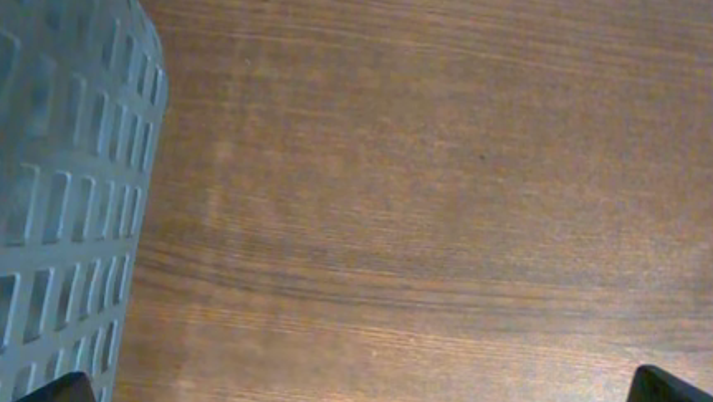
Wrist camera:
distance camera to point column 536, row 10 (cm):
35.2
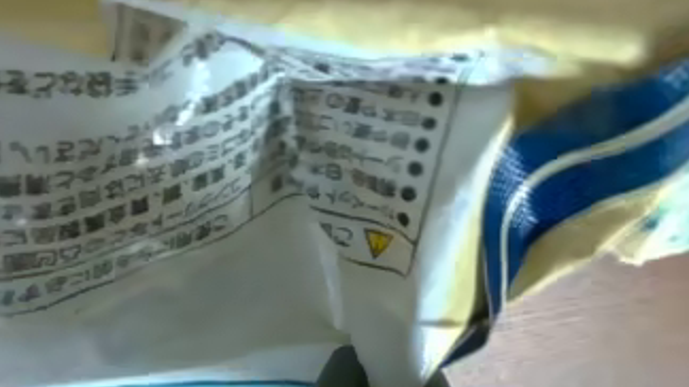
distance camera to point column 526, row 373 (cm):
22.2
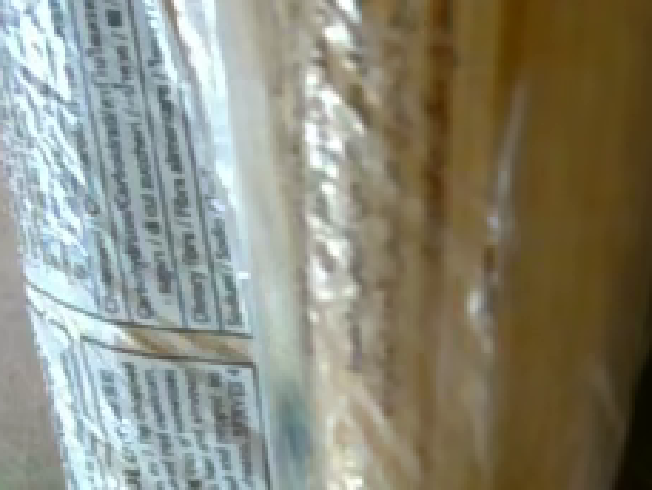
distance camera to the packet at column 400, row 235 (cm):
5.6
